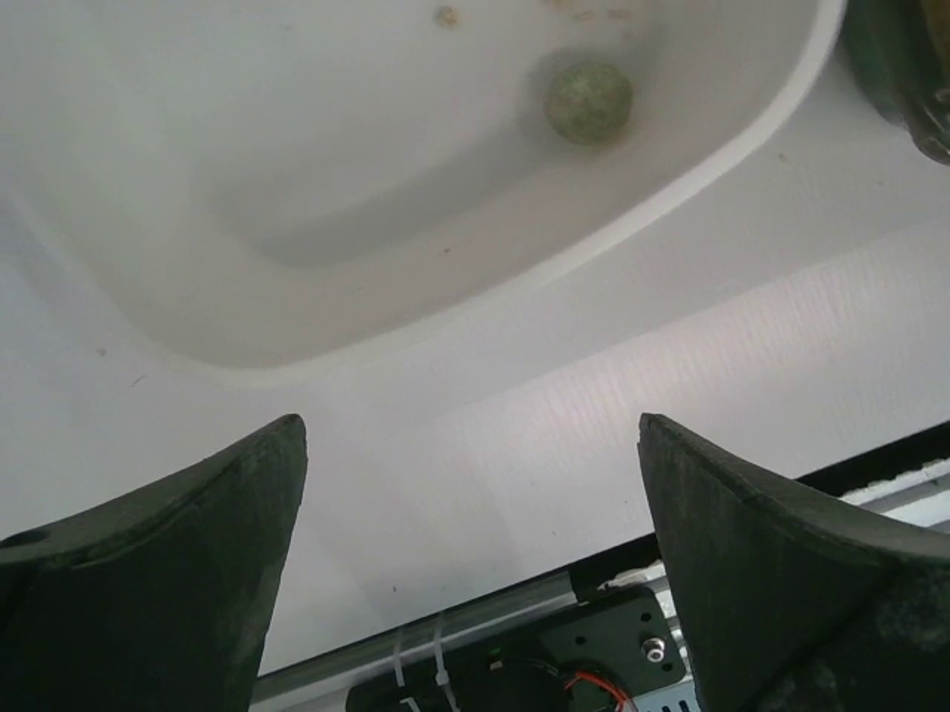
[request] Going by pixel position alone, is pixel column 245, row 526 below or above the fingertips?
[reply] Below.
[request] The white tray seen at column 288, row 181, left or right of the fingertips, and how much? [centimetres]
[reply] 8 cm left.
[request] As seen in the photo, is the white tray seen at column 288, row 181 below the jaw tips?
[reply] No.
